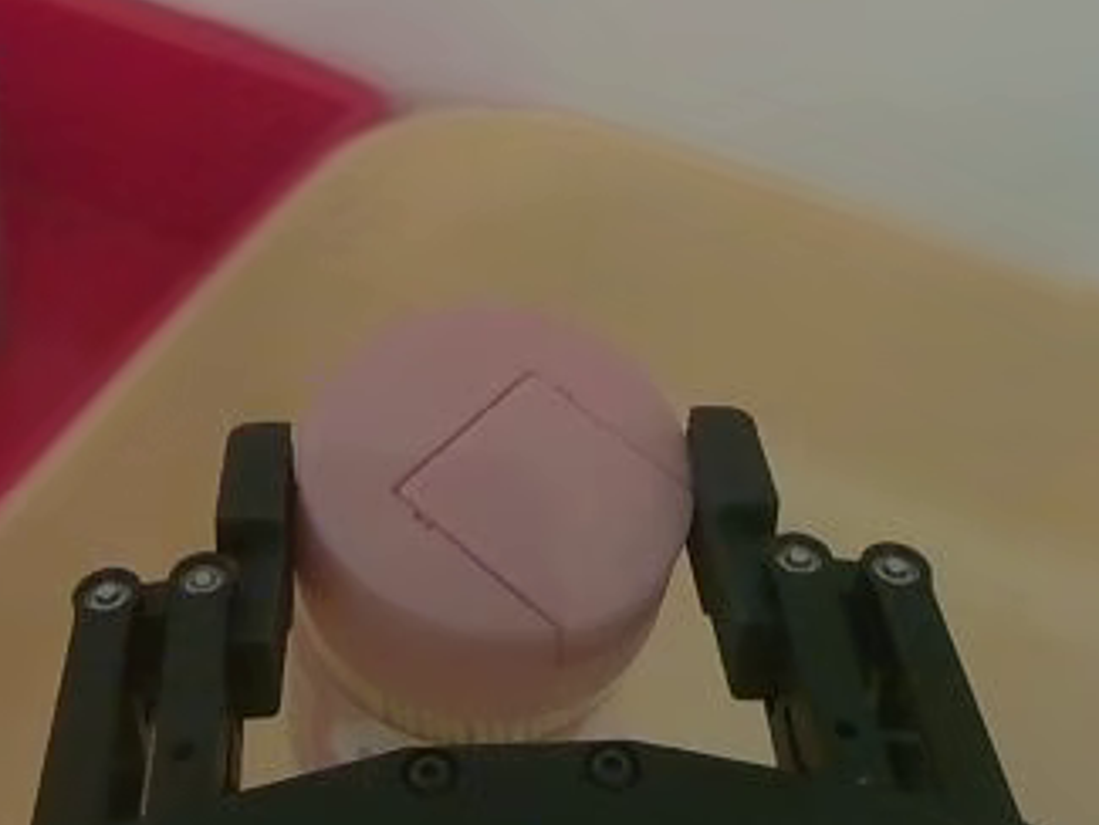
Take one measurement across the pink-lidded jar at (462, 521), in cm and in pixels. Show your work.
Real span ≈ 4.7 cm
Endpoints: (301, 526), (686, 515)
Apparent span = sqrt((686 - 301)^2 + (526 - 515)^2) = 385 px
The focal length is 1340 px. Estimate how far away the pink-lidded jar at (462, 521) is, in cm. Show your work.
Distance from the camera = focal length * real span / apparent span = 1340 * 4.7 / 385 = 16.4 cm
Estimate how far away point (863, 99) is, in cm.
29.1
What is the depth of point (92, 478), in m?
0.23
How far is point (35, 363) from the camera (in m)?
0.33
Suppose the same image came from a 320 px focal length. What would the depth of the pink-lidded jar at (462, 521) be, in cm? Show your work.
Distance from the camera = focal length * real span / apparent span = 320 * 4.7 / 385 = 3.9 cm
